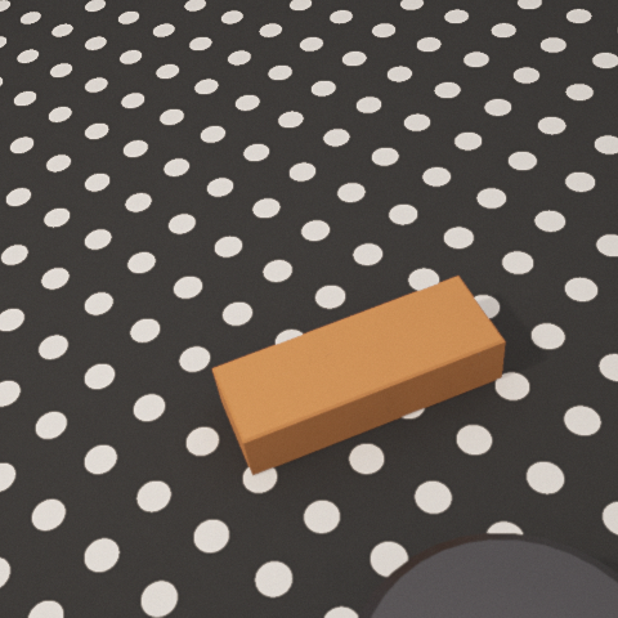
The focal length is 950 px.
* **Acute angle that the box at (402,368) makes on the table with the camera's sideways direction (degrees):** 22
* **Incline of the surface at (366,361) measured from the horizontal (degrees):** 0
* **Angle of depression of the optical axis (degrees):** 50
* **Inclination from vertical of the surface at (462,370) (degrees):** 0
